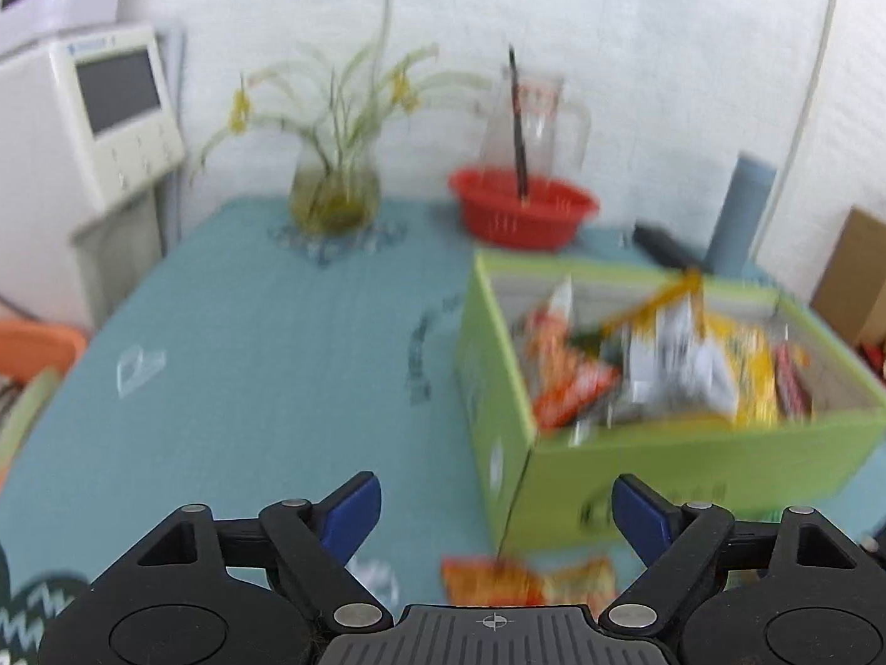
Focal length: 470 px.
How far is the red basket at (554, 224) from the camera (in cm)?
53.1
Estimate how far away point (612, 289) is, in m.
0.318
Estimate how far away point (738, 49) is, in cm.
51.1
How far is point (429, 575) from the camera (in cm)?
20.9
